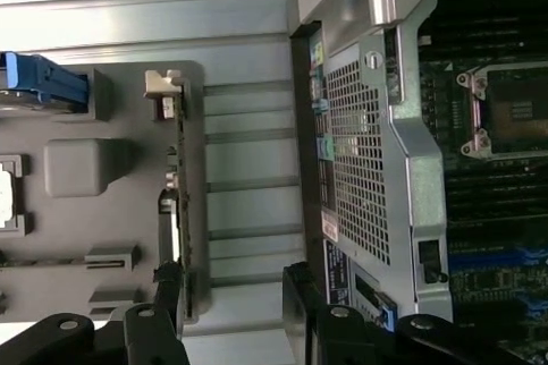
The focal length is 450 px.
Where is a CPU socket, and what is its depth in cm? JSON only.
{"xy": [522, 102], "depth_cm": 35.0}
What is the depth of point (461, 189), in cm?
35.1
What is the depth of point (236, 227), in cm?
37.0
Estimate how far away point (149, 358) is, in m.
0.085
